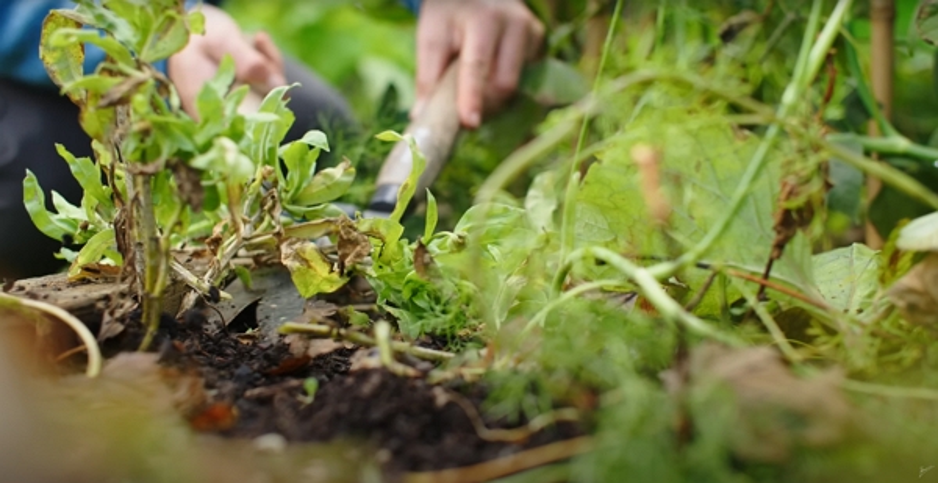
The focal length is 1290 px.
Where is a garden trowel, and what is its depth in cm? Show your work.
Position in the image: (427, 141)
Endpoints: (375, 216), (457, 64)
Apparent size = sqrt((457 - 375)^2 + (216 - 64)^2) = 173 px
True size ≈ 11.5 cm
Depth = focal length * true size / apparent size = 1290 * 11.5 / 173 = 85.8 cm
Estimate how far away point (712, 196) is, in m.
0.510
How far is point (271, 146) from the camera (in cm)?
52.1
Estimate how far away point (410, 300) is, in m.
0.543
